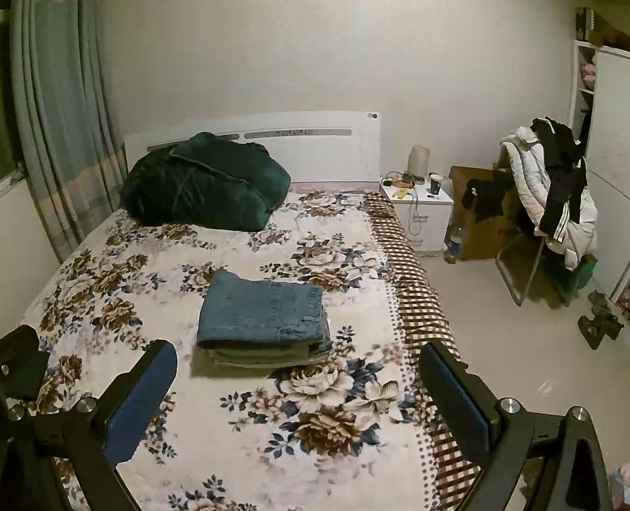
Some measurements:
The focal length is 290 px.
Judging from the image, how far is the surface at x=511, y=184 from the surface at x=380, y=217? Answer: 108.6cm.
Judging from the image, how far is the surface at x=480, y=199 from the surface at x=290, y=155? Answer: 133.7cm.
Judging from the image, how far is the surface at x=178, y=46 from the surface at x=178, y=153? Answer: 87.0cm.
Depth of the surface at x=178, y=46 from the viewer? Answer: 146.6cm.
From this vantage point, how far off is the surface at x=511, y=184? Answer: 169.7cm.
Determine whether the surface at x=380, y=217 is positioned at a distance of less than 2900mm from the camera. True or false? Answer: True.
